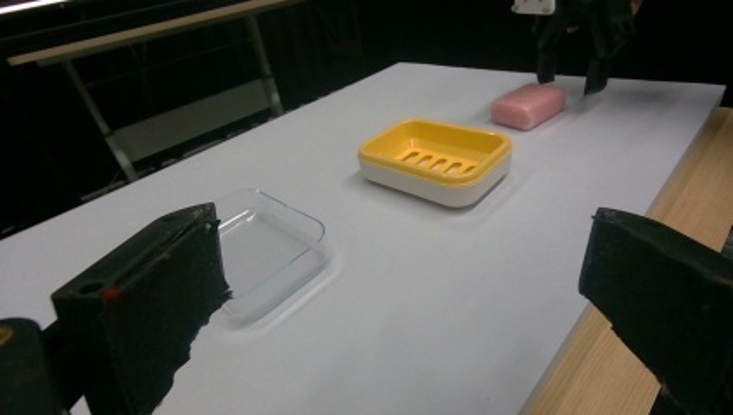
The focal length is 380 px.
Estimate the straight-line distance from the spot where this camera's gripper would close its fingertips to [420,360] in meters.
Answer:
0.130

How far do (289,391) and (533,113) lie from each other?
0.371 metres

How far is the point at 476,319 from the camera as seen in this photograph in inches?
9.11

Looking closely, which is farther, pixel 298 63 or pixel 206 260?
pixel 298 63

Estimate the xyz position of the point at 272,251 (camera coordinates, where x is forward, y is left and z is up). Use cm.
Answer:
(32.0, 8.1, -3.7)

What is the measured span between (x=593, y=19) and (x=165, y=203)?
1.657ft

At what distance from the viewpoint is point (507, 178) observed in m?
0.353

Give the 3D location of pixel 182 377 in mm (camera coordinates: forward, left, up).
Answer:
(231, 114, -105)

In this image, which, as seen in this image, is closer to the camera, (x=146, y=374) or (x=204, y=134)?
(x=146, y=374)

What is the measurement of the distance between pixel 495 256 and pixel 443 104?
320 millimetres

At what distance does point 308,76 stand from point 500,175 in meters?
1.762

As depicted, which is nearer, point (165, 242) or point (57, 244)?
point (165, 242)

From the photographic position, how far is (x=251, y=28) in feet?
5.148

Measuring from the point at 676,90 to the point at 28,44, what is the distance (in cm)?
148.6

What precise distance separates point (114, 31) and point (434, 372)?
137.0cm

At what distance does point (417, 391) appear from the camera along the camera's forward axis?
0.654ft

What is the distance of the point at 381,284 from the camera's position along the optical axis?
0.880 ft

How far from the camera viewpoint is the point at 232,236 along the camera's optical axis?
0.350 metres

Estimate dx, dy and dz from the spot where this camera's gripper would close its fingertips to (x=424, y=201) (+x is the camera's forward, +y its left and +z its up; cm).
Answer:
(23.0, -4.3, 1.3)

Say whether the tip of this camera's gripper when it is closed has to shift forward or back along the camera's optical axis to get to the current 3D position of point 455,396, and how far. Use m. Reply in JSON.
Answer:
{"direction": "forward", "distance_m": 0.080}

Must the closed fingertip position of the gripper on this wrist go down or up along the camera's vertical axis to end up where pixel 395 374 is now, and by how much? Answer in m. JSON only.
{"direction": "down", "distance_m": 0.086}

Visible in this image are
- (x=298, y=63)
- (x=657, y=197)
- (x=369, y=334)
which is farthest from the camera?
(x=298, y=63)

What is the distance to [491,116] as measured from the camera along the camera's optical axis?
45.0 centimetres

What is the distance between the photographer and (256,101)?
5.784 feet

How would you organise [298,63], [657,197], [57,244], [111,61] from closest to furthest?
[657,197] → [57,244] → [111,61] → [298,63]

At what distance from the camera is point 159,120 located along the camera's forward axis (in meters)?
1.634

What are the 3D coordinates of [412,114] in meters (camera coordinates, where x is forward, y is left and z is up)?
(0.522, -0.063, 0.129)
